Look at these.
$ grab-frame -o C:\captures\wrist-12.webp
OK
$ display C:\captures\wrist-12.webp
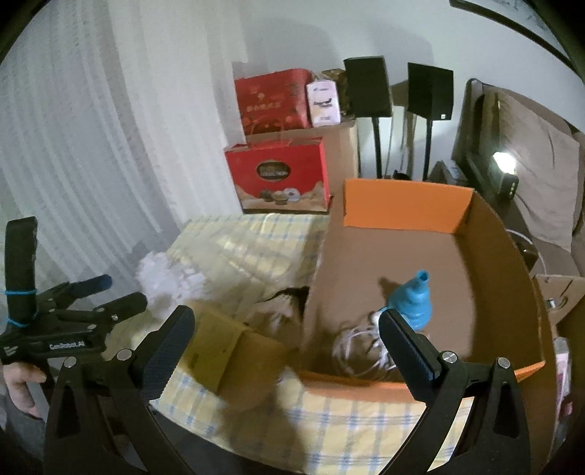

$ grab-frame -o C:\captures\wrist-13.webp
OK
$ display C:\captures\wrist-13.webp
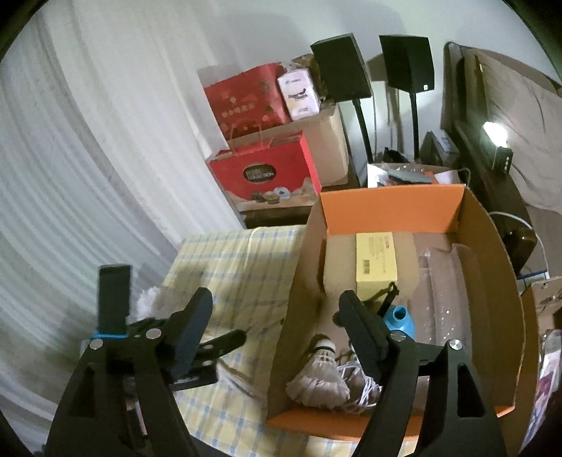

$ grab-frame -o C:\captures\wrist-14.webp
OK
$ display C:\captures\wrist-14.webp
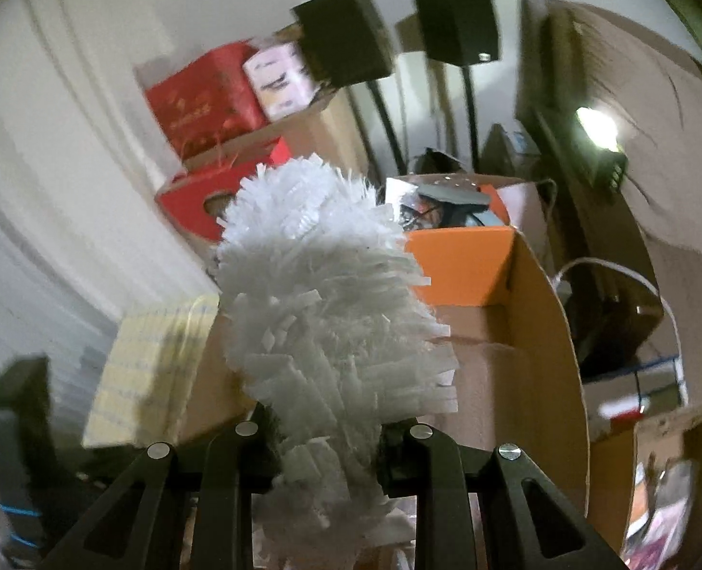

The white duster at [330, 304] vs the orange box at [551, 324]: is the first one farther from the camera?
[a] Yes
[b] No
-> b
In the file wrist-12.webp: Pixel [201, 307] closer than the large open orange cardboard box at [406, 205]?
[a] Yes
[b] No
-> a
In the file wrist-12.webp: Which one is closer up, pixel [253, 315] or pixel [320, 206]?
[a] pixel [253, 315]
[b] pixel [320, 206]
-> a
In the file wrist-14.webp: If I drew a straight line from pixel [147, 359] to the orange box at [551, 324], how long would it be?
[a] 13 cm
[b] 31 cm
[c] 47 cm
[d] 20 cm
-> c
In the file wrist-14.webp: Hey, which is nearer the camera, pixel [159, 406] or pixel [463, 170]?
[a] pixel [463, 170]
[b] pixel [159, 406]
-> b
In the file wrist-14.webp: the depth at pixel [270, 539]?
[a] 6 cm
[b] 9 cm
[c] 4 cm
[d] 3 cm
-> a
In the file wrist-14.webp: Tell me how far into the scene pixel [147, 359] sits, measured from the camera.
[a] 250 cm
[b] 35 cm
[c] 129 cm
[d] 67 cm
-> b
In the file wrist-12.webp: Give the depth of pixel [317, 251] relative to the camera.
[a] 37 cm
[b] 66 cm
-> a
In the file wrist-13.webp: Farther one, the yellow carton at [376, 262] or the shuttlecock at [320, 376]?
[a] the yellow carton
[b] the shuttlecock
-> a
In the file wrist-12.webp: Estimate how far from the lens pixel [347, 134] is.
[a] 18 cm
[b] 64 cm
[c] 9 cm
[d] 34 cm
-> b
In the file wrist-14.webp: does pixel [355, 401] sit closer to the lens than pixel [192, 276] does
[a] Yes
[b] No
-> a
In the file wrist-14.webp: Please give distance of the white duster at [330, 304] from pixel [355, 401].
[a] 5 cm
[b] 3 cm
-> b
